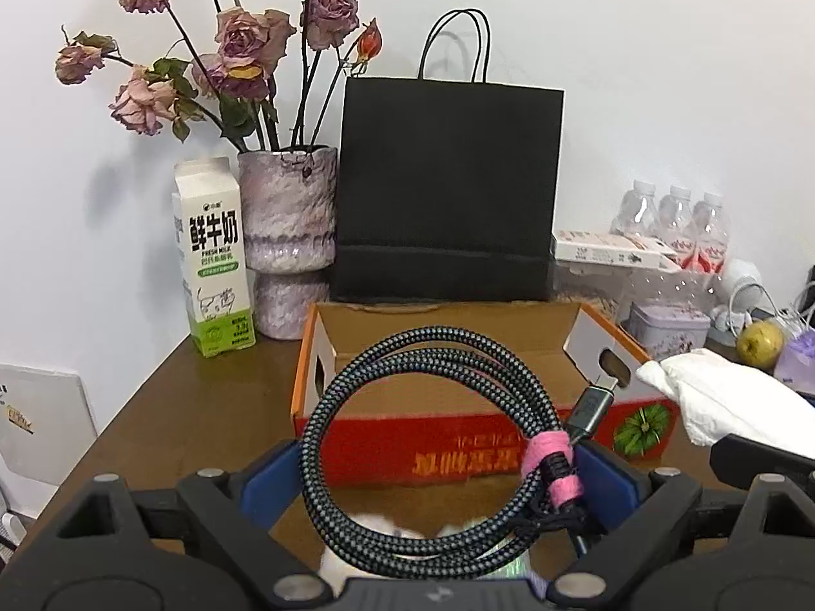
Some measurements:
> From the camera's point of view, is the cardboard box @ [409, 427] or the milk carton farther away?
The milk carton
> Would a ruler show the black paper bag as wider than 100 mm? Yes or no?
Yes
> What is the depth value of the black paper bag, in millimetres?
Around 526 mm
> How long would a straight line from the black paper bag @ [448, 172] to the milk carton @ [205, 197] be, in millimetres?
Around 278 mm
